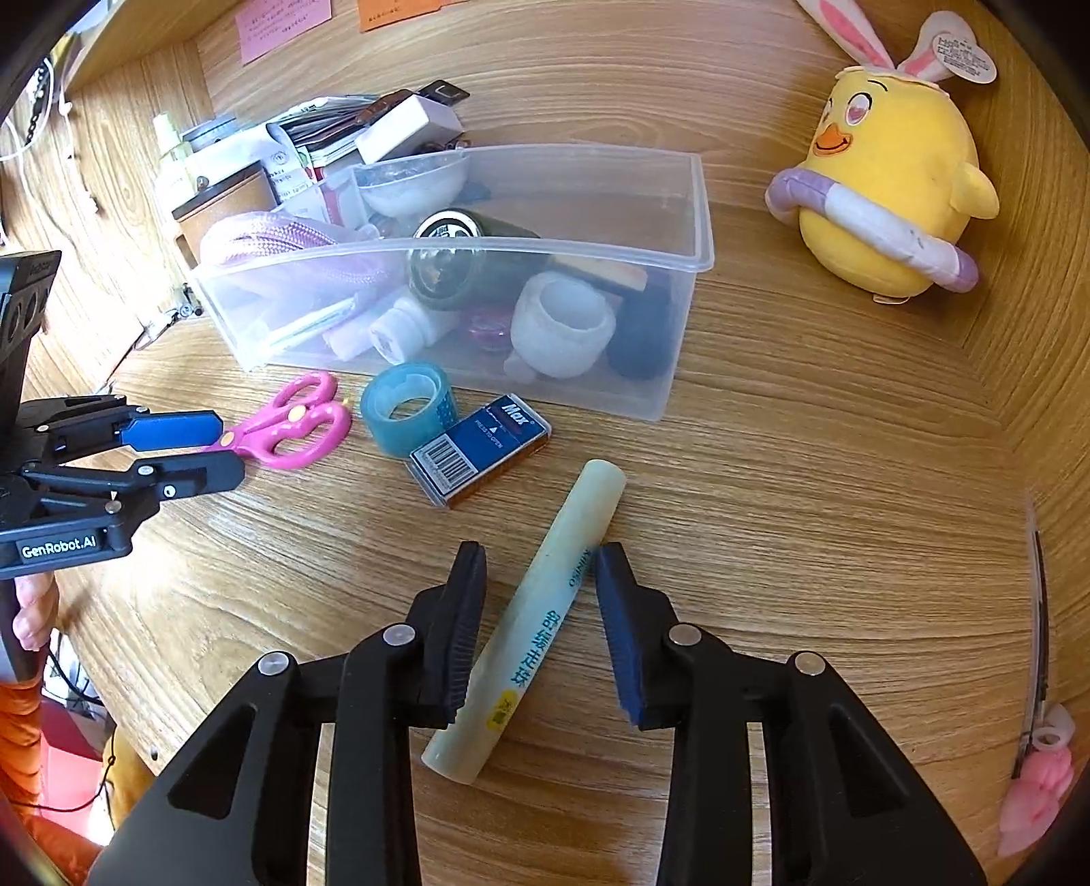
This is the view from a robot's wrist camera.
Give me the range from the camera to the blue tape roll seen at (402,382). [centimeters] 17 cm
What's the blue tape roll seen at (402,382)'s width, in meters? 0.04 m
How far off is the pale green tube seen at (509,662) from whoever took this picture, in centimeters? 10 cm
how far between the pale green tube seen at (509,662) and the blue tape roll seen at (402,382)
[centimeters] 12 cm
